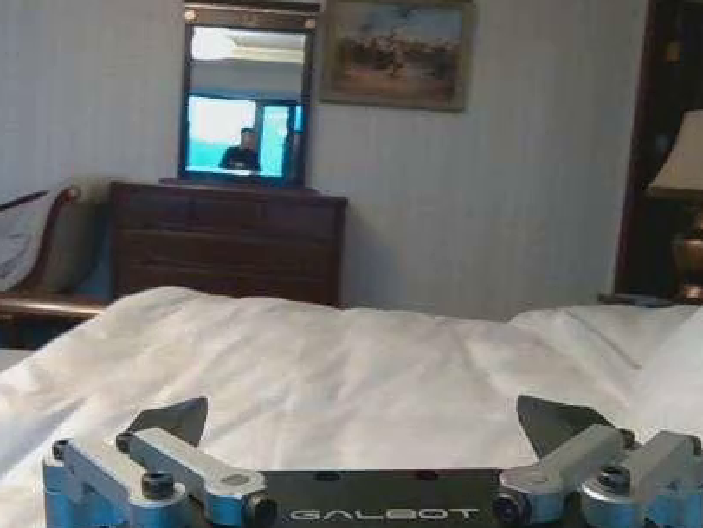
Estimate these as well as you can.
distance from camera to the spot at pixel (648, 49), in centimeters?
About 353.4 centimeters
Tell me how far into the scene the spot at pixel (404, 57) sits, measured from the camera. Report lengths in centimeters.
About 360.4 centimeters
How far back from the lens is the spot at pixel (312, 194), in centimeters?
About 324.8 centimeters
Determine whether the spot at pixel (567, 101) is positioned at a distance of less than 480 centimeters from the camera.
Yes
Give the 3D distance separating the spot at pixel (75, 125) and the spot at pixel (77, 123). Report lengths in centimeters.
About 1.3 centimeters
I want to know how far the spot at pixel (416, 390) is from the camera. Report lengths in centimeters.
About 116.1 centimeters
